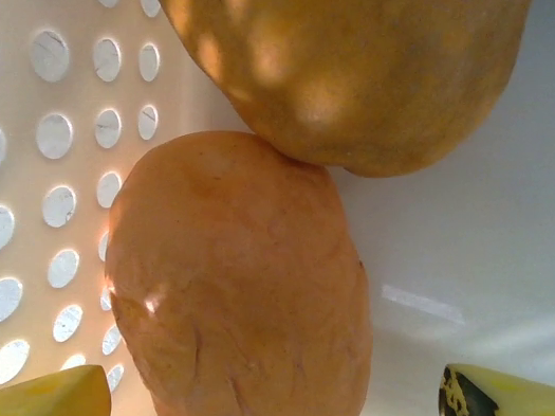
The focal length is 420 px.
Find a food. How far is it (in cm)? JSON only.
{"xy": [235, 271], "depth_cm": 8.0}
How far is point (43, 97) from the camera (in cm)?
8.5
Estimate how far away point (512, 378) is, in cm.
8.1
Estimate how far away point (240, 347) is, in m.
0.084
